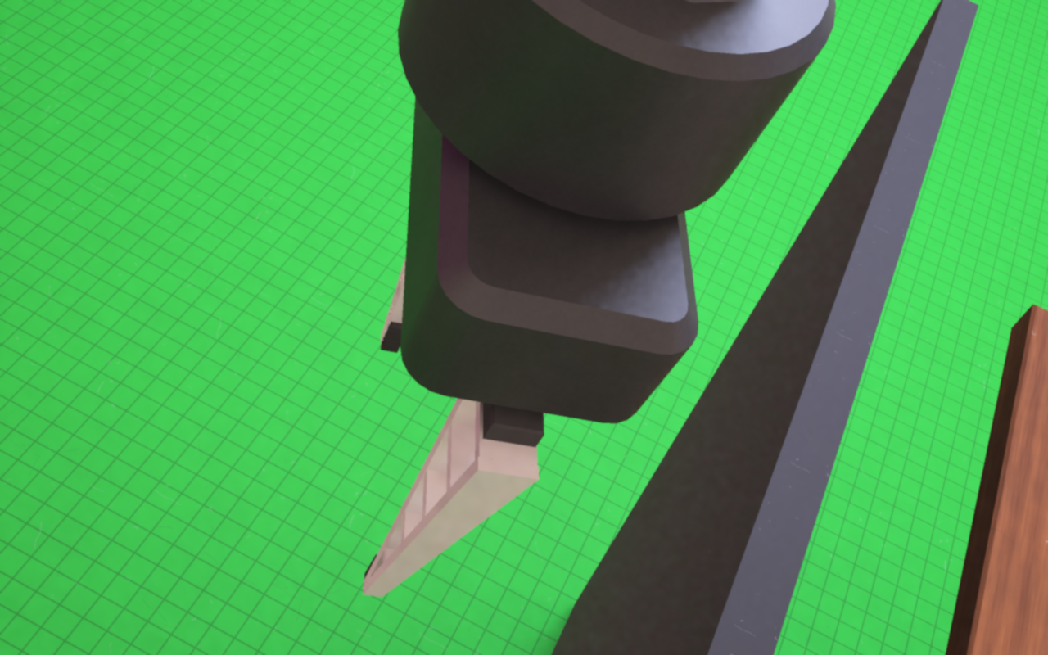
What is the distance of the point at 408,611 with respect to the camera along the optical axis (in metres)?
1.24

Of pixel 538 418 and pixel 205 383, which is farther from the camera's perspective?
pixel 205 383

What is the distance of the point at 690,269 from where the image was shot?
0.22m

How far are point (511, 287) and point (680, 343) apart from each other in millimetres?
33

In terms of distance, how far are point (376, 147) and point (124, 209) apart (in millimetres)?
363

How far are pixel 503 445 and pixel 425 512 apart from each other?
0.150ft

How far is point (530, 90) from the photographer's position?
0.625 feet

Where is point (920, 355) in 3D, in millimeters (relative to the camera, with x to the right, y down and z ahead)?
(565, 40, 1653)

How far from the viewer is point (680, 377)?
5.007ft

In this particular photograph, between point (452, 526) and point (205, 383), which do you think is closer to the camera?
point (452, 526)

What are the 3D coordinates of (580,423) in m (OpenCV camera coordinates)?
(0.071, 0.120, 1.444)

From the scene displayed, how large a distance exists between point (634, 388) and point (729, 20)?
6.8cm

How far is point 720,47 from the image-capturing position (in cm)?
18.4

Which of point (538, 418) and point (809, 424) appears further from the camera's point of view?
point (809, 424)

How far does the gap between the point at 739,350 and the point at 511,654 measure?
55.7 cm

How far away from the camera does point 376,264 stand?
60.10 inches

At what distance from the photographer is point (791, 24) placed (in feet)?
0.64

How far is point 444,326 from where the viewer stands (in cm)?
20.2

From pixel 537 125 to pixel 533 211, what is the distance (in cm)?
2.0

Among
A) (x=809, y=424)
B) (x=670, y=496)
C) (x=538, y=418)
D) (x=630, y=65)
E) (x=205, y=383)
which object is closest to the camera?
(x=630, y=65)

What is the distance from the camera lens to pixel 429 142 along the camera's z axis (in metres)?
0.23

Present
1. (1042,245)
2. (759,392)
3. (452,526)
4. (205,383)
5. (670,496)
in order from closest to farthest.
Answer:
(452,526)
(759,392)
(670,496)
(205,383)
(1042,245)

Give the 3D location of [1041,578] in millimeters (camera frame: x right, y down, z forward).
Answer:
(281, 136, 628)
